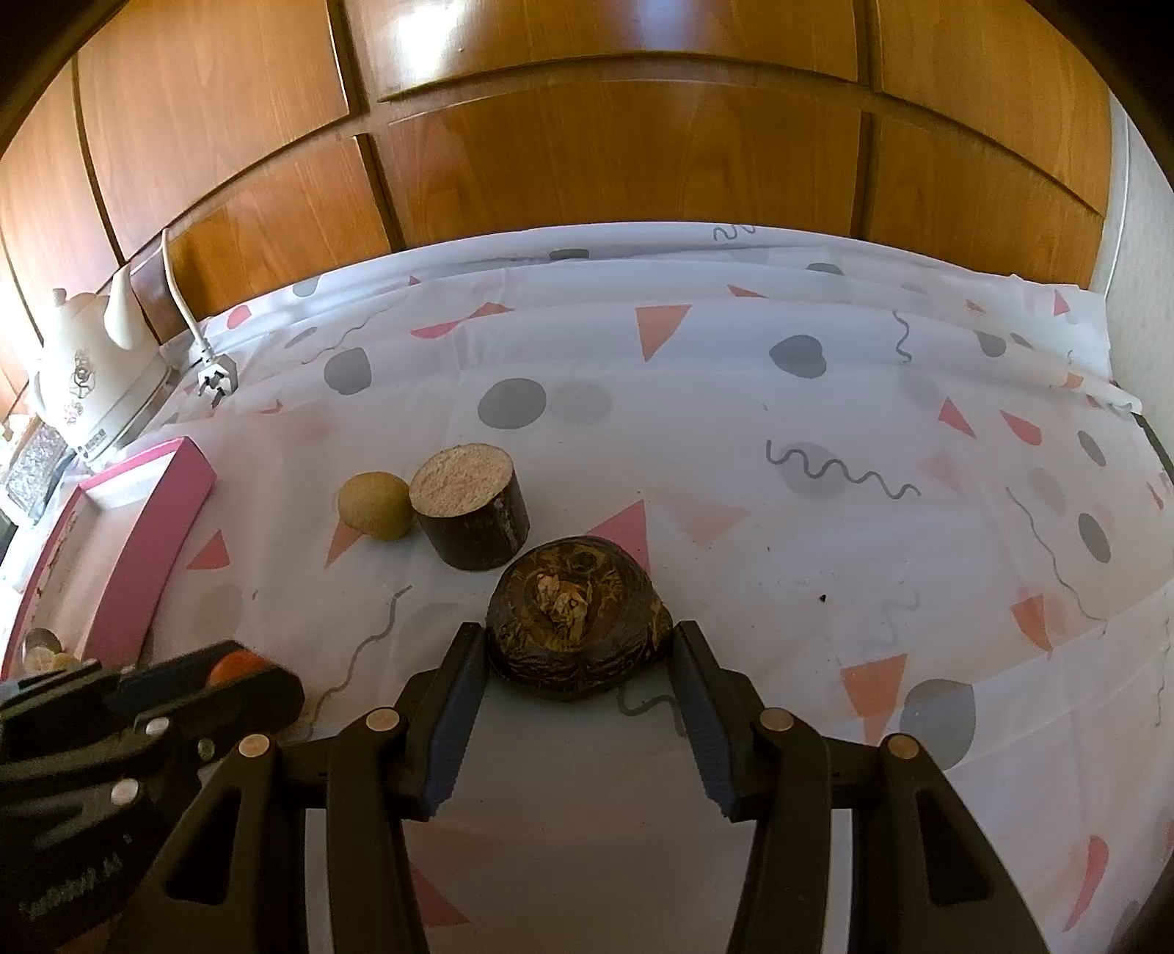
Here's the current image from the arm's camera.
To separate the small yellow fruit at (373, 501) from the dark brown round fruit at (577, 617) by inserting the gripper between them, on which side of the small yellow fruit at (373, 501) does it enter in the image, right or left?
Right

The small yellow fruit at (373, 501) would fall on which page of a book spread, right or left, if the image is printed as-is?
Left

